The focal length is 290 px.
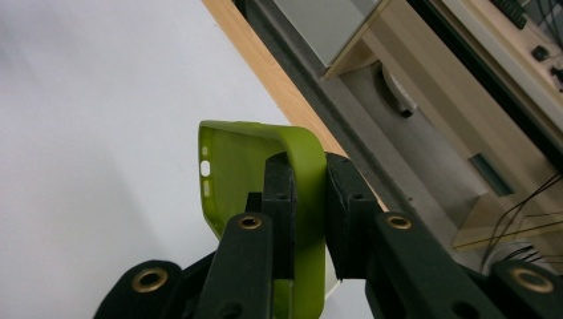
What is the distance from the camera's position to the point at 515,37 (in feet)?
3.636

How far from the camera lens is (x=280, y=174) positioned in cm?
8.7

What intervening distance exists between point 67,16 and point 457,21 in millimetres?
1258

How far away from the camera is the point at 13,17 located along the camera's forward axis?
38.4cm

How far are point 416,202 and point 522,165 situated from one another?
507 millimetres

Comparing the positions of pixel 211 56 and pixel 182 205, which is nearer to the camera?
pixel 182 205

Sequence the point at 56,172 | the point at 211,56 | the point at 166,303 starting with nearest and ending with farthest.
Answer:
the point at 166,303 < the point at 56,172 < the point at 211,56

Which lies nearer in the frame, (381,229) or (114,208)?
(381,229)

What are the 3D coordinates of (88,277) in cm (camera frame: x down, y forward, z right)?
(11.9, 28.9, -19.4)

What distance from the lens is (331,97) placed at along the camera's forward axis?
1661 mm

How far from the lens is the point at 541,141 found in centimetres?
83.8

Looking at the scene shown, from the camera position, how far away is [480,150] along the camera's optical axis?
1267 millimetres

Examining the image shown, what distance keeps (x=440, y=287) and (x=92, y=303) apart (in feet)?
1.105

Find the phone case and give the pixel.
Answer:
(302, 173)

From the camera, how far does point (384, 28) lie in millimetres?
1372

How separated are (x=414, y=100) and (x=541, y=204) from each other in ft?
2.162

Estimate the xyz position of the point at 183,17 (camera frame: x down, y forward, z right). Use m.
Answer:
(-0.261, 0.530, -0.179)

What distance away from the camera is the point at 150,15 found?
49.7cm
